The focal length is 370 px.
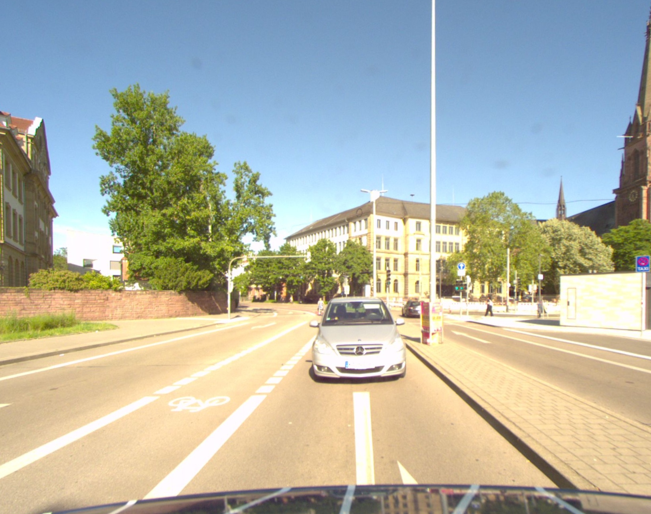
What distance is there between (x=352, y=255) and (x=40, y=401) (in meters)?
62.1

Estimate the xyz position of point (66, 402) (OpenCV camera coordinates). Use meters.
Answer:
(-4.50, 2.57, 6.48)

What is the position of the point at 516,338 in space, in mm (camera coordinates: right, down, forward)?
(7930, 3369, 14234)

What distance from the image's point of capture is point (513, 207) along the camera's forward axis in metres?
64.4

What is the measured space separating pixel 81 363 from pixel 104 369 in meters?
1.76

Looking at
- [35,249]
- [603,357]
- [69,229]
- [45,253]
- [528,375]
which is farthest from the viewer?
[69,229]

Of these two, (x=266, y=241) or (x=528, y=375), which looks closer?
(x=528, y=375)

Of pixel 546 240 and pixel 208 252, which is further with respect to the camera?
pixel 546 240

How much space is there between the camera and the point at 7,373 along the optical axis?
9.61 m

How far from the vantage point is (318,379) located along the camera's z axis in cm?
627

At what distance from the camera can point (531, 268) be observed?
59.1 metres

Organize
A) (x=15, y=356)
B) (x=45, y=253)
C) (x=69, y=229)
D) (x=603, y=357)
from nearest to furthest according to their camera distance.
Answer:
(x=603, y=357) → (x=15, y=356) → (x=45, y=253) → (x=69, y=229)

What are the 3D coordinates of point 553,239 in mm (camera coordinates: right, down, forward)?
(43059, -3294, 66426)

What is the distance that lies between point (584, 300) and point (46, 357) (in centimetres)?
2293

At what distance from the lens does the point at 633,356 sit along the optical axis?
31.8 ft

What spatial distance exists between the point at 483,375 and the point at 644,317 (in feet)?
49.5

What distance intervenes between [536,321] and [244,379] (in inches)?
865

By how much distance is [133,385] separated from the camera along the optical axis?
7.57 m

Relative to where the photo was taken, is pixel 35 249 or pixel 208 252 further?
pixel 35 249

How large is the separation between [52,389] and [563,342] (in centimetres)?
1576

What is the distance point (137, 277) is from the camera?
197ft

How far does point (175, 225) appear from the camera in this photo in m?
33.8

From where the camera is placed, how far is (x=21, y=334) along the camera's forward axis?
632 inches
